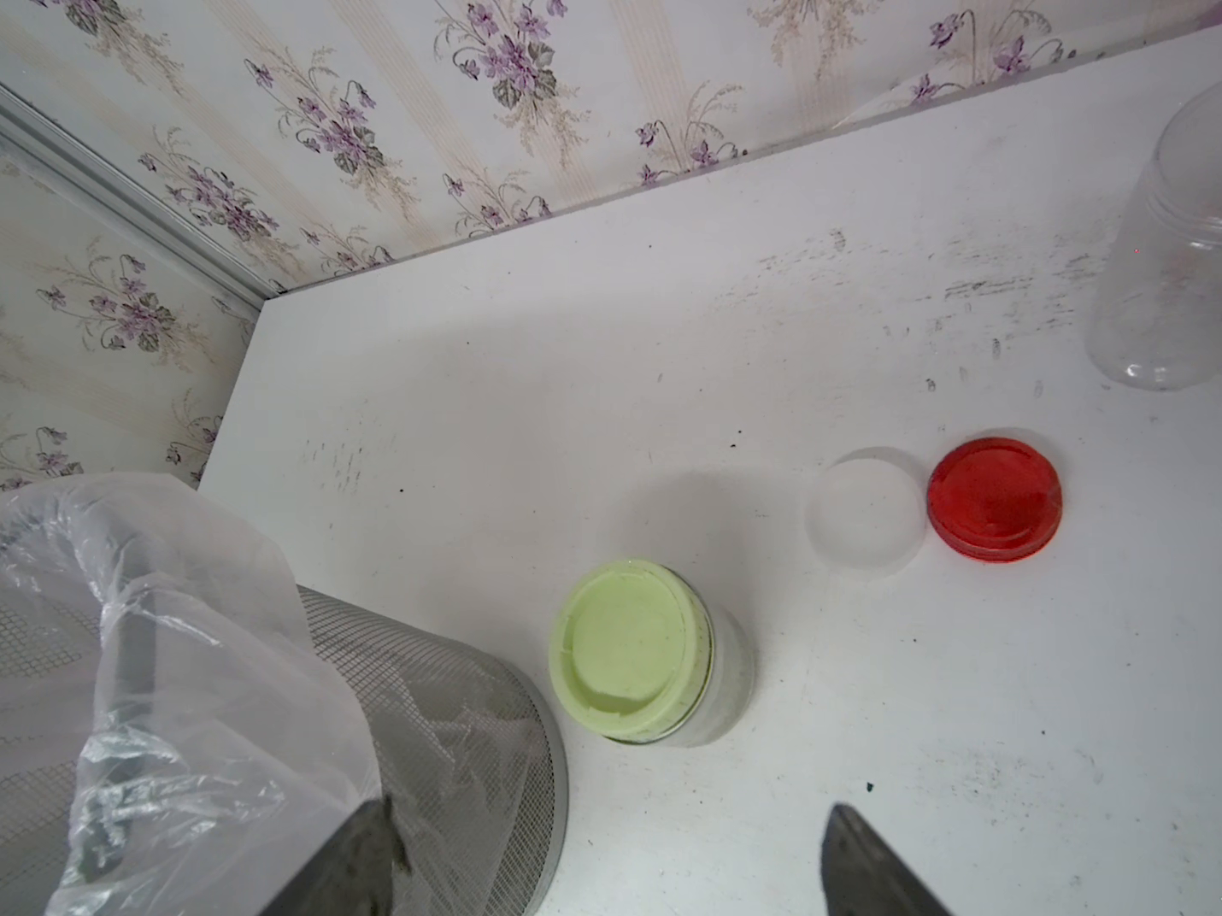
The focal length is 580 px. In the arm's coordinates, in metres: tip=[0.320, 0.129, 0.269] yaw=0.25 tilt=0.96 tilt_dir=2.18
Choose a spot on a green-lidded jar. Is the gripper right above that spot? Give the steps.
Green-lidded jar: pixel (650, 653)
Spot straight below the gripper: (823, 796)
Offset right in the image: about -0.056 m
Offset up in the image: about 0.059 m
Image right, in the arm's axes = (cos(yaw), sin(yaw)) = (cos(0.25), sin(0.25)) = (0.969, 0.247)
Image up, in the arm's axes = (-sin(yaw), cos(yaw)) = (-0.247, 0.969)
Move = offset right * image right + offset up * image up = -0.056 * (0.969, 0.247) + 0.059 * (-0.247, 0.969) = (-0.069, 0.043) m
Target = tip + move = (0.320, 0.129) + (-0.069, 0.043) = (0.251, 0.172) m
Length of the move = sqrt((-0.069)^2 + 0.043^2) = 0.081 m
Lined up (within 0.02 m)? 0.081 >= 0.02, so no
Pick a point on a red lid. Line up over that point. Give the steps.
Red lid: pixel (992, 489)
Spot straight below the gripper: (823, 796)
Offset right in the image: about 0.108 m
Offset up in the image: about 0.145 m
Image right, in the arm's axes = (cos(yaw), sin(yaw)) = (cos(0.25), sin(0.25)) = (0.969, 0.247)
Image up, in the arm's axes = (-sin(yaw), cos(yaw)) = (-0.247, 0.969)
Move = offset right * image right + offset up * image up = 0.108 * (0.969, 0.247) + 0.145 * (-0.247, 0.969) = (0.069, 0.167) m
Target = tip + move = (0.320, 0.129) + (0.069, 0.167) = (0.389, 0.296) m
Length of the move = sqrt(0.069^2 + 0.167^2) = 0.181 m
Lined up before moving (within 0.02 m)? 0.181 >= 0.02, so no
